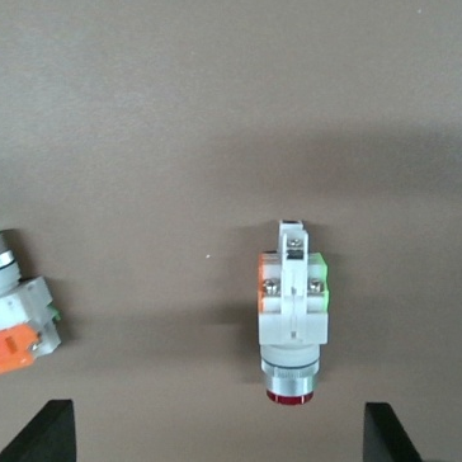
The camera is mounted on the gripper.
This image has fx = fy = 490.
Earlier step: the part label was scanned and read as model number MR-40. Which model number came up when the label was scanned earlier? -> The scanned model number was MR-40.
To point the jaws dead-on at the red button at 292,315, how much should they move horizontally and vertically in the tool frame? No need to be exact. Reply in plain English. -> Translate 29mm right and 27mm up.
How far should the end effector advance along its axis to be level with the red button at 292,315? No need to be exact. Reply in plain English. -> That'd be 53mm.
How much does the wrist need to advance for the fingertips to be even with the orange block at 1,349? No need to be exact. Reply in plain English. -> About 62mm along the axis.
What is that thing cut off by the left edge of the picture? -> A white and orange switch-like part
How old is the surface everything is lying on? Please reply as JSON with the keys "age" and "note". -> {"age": null, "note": "The photo can't show how old the surface is."}
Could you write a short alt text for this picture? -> Two white switch-like parts with orange and green pieces lie on a plain brownish-grey surface, one of them cut off by the left edge.
Determine the left-right offset of the orange block at 1,349 from the fingertips. No need to be exact. Reply in plain English. -> Roughly 104mm left.
